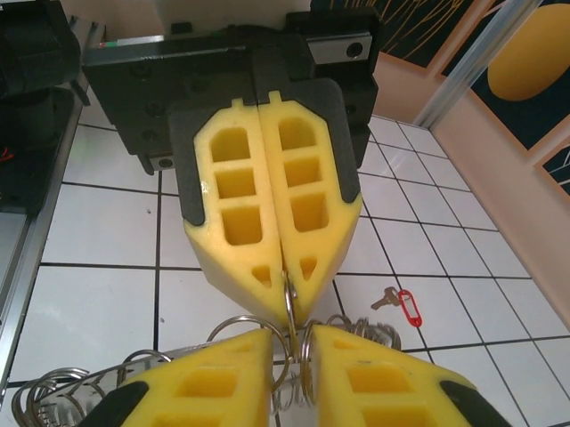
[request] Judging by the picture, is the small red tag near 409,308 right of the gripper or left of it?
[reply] right
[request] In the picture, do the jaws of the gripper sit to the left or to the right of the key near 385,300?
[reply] left
